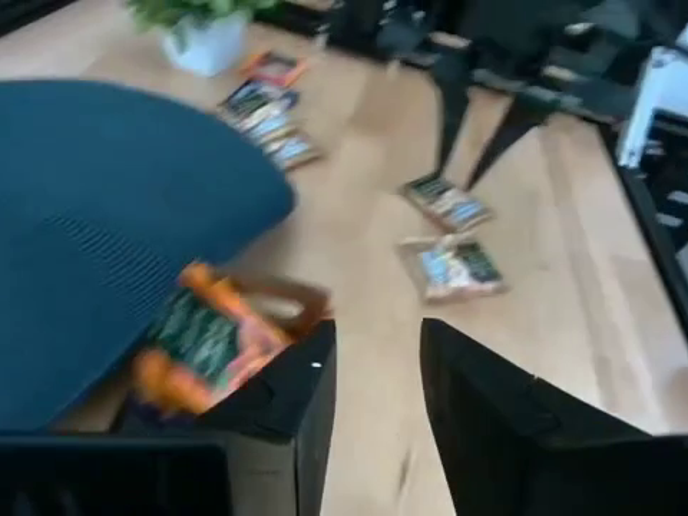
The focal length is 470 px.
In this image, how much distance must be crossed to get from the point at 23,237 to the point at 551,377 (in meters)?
0.389

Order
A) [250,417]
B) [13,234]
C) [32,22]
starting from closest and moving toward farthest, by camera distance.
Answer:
1. [250,417]
2. [13,234]
3. [32,22]

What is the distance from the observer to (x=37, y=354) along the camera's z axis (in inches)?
10.35

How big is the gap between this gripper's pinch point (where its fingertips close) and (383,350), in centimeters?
21.9

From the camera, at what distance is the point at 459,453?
83 mm

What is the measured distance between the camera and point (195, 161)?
16.12 inches

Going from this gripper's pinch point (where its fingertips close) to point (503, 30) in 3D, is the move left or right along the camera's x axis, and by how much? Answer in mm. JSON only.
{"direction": "right", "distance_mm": 91}

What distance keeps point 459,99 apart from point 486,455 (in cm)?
31.8

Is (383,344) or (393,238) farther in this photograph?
(393,238)

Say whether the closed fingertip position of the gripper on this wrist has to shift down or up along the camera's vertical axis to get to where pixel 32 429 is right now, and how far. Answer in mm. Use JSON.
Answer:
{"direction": "down", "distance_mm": 68}

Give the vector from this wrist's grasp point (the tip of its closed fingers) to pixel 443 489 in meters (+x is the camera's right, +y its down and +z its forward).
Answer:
(0.049, 0.113, 0.155)

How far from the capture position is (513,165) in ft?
1.750

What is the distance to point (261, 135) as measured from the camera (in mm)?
451

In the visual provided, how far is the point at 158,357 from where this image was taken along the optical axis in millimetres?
213

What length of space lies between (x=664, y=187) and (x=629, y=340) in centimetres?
43.1

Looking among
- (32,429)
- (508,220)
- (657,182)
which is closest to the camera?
(32,429)

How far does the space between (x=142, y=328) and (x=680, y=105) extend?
2.518ft

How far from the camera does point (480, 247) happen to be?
0.421 meters

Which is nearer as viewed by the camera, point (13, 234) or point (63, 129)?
point (13, 234)

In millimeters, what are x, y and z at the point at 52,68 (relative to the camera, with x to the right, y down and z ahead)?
(-306, -199, 479)

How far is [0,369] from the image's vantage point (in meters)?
0.252

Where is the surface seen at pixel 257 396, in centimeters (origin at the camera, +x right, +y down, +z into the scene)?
(-1.3, 2.0, 6.7)

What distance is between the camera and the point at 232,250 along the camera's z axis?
1.138 ft

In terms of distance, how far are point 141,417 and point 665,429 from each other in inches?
13.52

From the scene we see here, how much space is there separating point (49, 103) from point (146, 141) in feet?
0.326

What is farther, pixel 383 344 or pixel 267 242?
pixel 267 242

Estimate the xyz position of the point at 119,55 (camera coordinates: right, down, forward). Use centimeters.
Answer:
(-25.6, -23.1, 52.3)
